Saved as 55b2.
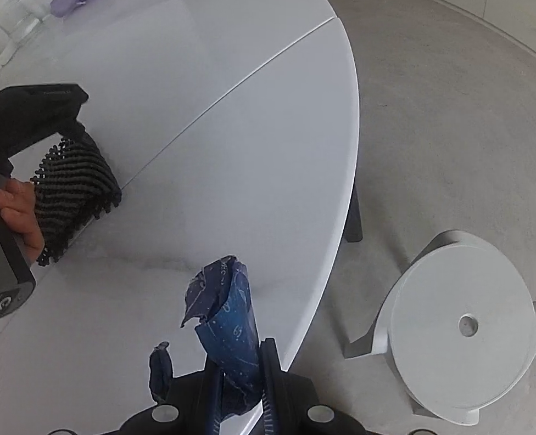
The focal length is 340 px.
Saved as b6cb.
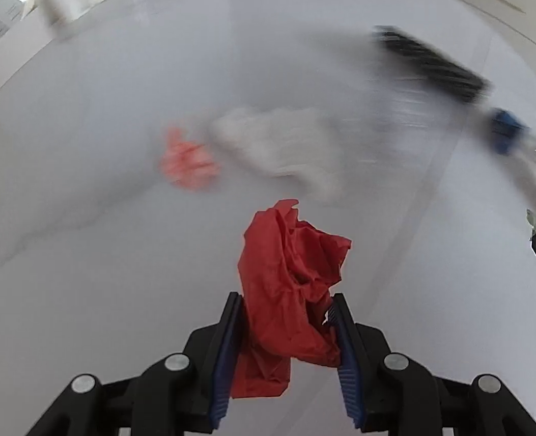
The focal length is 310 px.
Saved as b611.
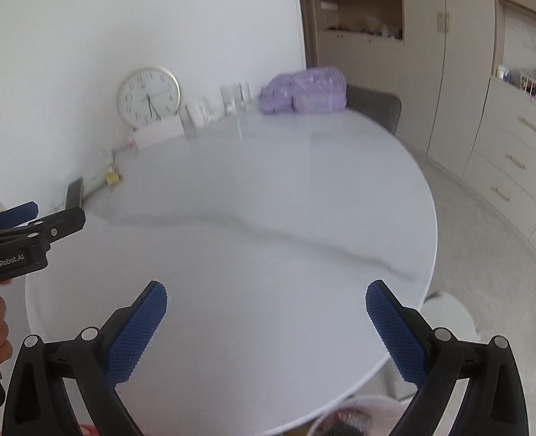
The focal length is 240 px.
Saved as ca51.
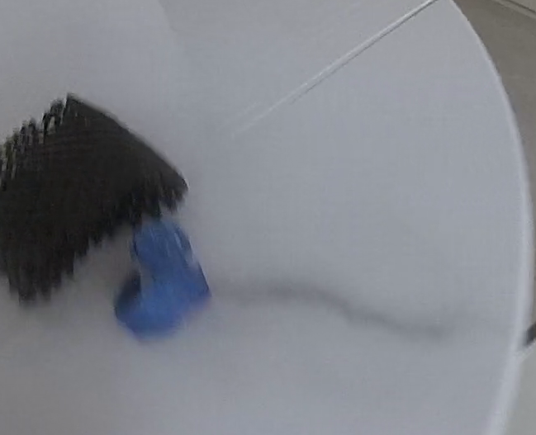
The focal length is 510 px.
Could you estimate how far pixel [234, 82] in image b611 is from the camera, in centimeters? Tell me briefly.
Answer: Depth: 89.8 cm.
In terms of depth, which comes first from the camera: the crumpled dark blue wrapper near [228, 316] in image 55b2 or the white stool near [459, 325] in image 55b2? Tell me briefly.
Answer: The closer one is the crumpled dark blue wrapper.
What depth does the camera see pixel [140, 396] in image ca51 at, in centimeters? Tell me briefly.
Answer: Depth: 20.9 cm.
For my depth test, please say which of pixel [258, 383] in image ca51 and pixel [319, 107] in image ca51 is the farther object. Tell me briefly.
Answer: That would be pixel [319, 107] in image ca51.
